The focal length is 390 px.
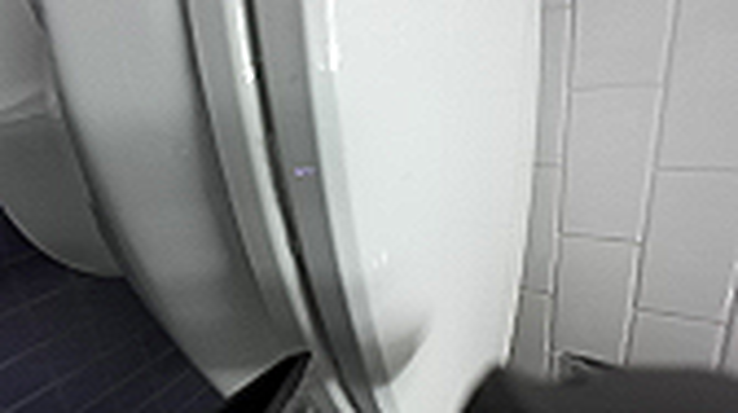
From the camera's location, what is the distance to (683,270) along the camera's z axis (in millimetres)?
411

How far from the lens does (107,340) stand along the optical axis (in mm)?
515

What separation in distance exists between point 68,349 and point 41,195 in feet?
0.698

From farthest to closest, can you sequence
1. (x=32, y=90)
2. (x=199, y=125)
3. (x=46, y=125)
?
(x=32, y=90) → (x=46, y=125) → (x=199, y=125)

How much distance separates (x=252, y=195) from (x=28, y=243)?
0.466 metres

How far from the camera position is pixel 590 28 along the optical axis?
0.403 metres

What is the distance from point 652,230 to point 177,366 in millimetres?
662

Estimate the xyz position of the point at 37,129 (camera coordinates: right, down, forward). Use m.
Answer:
(-0.286, -0.077, 0.342)

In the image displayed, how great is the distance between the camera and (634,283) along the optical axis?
43.6 centimetres

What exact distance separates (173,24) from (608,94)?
1.432 ft

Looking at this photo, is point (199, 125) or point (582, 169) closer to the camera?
point (199, 125)

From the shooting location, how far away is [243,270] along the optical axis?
14.1 centimetres

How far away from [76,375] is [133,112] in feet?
1.686

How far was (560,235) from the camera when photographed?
1.526 ft

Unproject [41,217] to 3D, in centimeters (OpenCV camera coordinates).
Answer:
(-32.7, 0.0, 39.7)

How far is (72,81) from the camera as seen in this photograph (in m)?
0.125

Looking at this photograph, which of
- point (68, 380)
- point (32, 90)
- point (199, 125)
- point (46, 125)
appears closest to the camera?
point (199, 125)

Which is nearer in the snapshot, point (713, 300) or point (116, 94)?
point (116, 94)

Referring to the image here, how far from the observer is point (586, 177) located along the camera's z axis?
43.8 cm

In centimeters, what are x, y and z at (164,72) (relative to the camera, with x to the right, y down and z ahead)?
(-6.0, -4.3, 11.7)

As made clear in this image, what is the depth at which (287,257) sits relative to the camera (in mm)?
129

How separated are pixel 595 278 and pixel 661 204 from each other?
10.5 centimetres

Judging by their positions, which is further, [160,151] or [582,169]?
[582,169]
